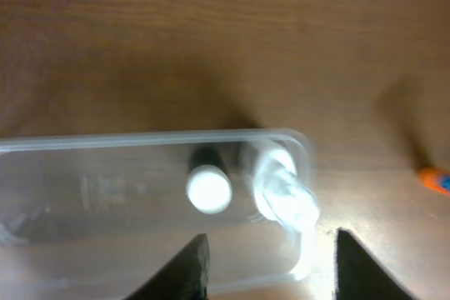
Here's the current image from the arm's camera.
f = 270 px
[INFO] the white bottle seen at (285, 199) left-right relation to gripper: right
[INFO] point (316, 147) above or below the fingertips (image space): above
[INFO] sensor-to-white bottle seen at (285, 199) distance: 18 cm
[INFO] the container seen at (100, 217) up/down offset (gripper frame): 12 cm down
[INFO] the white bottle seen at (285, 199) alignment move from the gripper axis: 2 cm to the right, 4 cm down
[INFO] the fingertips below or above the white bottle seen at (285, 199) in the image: below
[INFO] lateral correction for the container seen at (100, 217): left
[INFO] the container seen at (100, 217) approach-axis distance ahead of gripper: 16 cm
